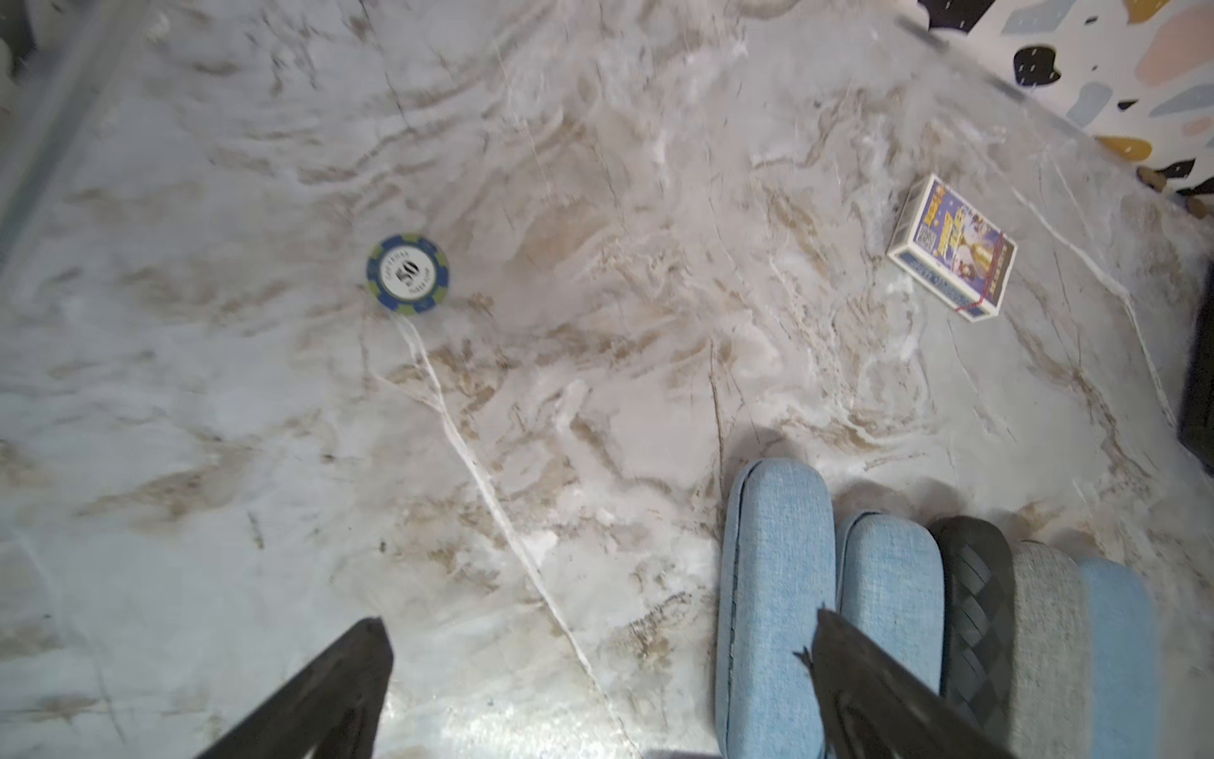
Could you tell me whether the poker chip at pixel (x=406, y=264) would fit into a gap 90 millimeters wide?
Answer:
yes
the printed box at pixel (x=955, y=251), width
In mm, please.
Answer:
91 millimeters
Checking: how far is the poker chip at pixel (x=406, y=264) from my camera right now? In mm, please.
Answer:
222 millimeters
